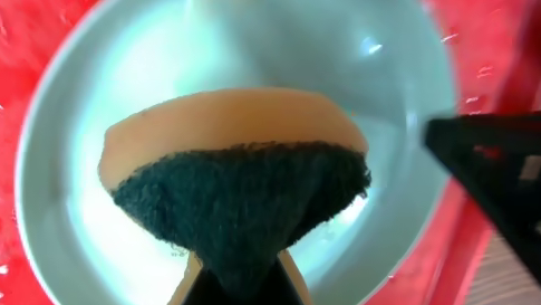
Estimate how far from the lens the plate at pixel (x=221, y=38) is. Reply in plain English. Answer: Roughly 0.134 m from the viewpoint.
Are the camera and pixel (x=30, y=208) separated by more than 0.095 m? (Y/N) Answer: Y.
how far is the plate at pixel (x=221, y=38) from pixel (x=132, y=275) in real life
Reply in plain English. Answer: Around 0.107 m, point to point.
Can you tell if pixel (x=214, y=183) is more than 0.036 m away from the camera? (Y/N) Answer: Y.
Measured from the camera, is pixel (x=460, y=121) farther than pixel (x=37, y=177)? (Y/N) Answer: Y.
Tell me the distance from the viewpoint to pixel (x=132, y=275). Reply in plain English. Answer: Roughly 0.154 m.
